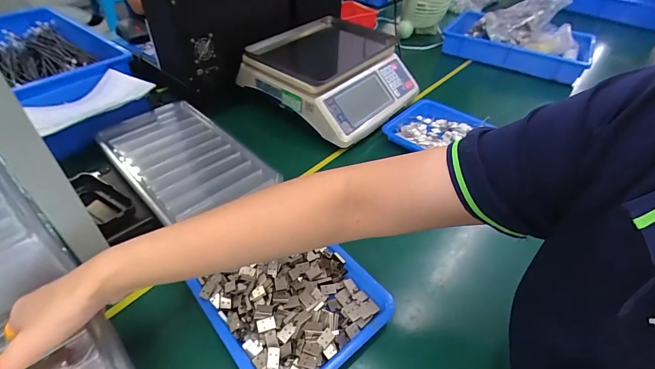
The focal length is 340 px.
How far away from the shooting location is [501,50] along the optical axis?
858mm

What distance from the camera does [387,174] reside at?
30.2 centimetres

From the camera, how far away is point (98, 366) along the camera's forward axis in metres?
0.28

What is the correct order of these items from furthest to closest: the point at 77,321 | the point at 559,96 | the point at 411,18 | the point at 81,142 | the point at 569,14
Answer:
the point at 569,14 → the point at 411,18 → the point at 559,96 → the point at 81,142 → the point at 77,321

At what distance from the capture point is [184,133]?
0.59 m

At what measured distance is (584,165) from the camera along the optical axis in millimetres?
215

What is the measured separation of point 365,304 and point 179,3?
2.901 ft

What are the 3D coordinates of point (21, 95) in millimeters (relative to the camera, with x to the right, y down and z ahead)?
(-534, -155, 577)

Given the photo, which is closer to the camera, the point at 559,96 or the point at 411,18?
the point at 559,96

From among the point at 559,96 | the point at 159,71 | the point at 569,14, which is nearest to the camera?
the point at 159,71

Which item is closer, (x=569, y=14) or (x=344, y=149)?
(x=344, y=149)

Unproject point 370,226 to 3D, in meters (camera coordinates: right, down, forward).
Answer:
(0.040, 0.039, 0.312)

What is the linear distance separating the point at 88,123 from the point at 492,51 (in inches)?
35.42

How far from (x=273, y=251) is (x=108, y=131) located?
43.9cm

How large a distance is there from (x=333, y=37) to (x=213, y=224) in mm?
660

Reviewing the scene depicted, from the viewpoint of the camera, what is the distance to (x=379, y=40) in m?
0.77

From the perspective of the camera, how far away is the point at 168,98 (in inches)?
29.11

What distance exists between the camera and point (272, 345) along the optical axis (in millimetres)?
345

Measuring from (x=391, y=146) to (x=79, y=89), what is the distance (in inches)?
23.40

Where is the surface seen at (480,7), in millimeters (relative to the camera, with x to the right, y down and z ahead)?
(565, -655, 1253)

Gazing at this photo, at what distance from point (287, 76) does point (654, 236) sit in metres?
0.54

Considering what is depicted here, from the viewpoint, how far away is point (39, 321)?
25.5 cm

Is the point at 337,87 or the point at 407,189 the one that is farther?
the point at 337,87
